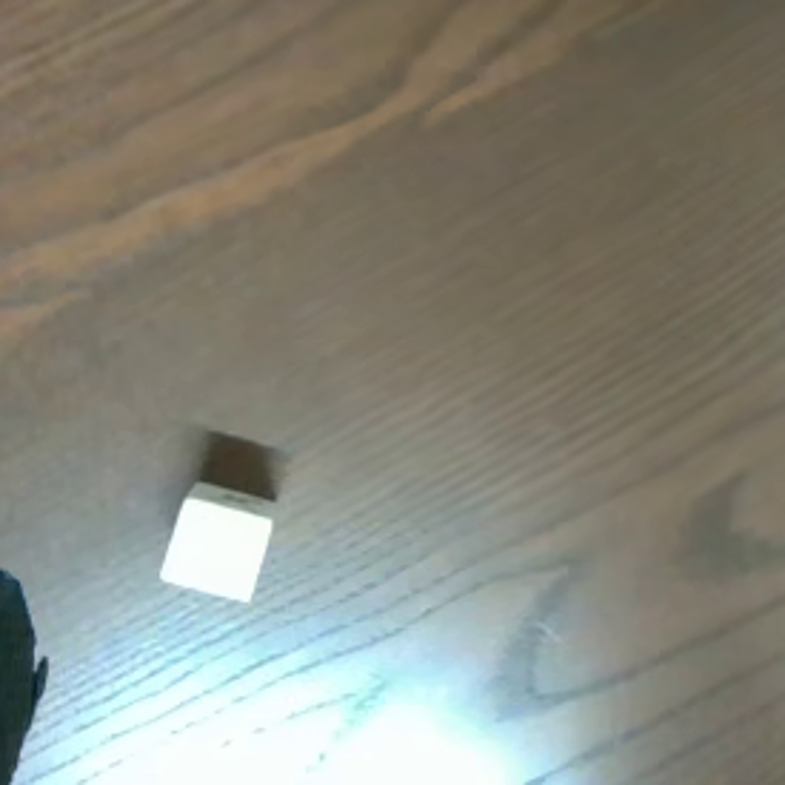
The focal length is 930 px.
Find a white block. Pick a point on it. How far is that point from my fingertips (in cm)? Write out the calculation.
Where the fingertips would meet: pixel (466, 641), depth ≈ 9.5 cm
White block: pixel (226, 529), depth ≈ 31.4 cm
Forward = object depth − fingertip depth = 31.4 − 9.5 = 21.9 cm
Right of the fingertips ≈ -8.2 cm
Down from the fingertips ≈ 4.3 cm
Distance = √(forward² + right² + down²) = √(21.9² + (-8.2)² + 4.3²) = 23.8 cm
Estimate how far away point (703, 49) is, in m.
0.373
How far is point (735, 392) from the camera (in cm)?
37.3
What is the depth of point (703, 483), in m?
0.371
